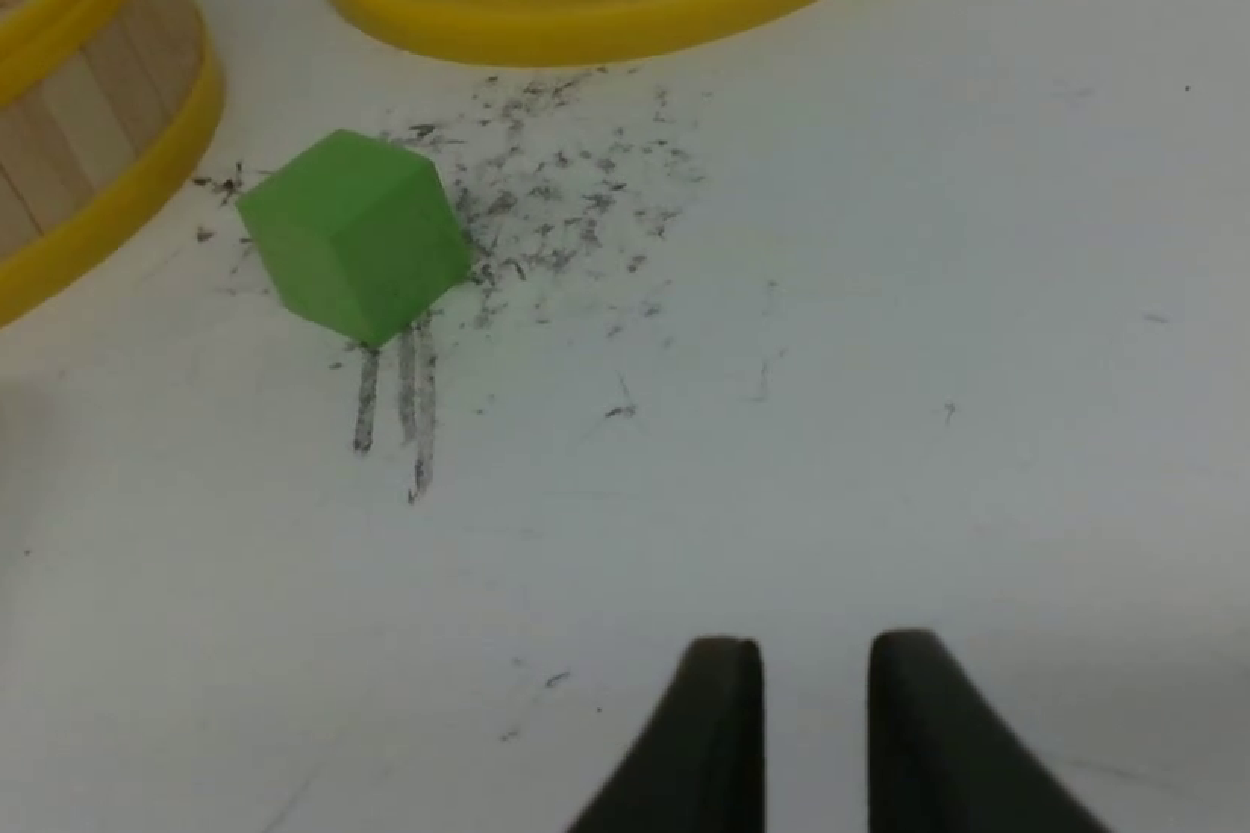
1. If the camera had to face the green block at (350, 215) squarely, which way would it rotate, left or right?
left
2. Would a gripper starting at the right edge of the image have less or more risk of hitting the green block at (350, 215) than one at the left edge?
less
